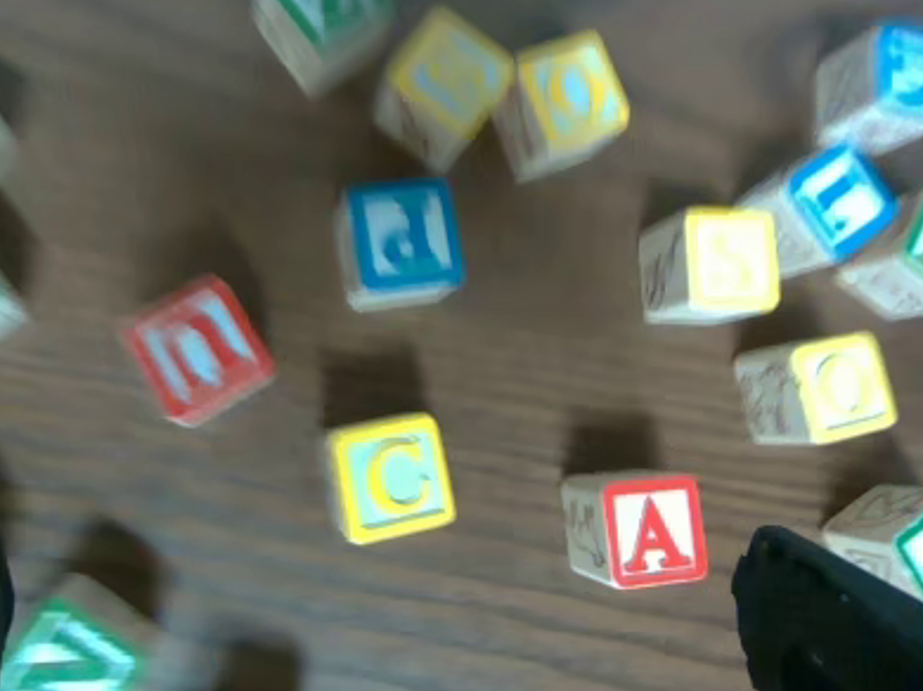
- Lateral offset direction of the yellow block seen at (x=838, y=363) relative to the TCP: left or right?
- Right
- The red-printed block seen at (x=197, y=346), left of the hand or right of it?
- Left
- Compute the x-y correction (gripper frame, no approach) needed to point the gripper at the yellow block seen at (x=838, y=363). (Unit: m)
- 0.146 metres right and 0.049 metres down
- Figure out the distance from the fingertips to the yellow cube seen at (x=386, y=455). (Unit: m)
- 0.113 metres
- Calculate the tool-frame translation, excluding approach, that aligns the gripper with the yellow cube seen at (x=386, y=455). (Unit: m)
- 0.006 metres right and 0.057 metres down
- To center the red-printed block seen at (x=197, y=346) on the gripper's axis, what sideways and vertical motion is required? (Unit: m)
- 0.045 metres left and 0.029 metres down
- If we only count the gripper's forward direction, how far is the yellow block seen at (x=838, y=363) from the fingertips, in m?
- 0.133 metres
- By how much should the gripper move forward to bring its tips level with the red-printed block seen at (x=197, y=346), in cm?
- 10.8 centimetres
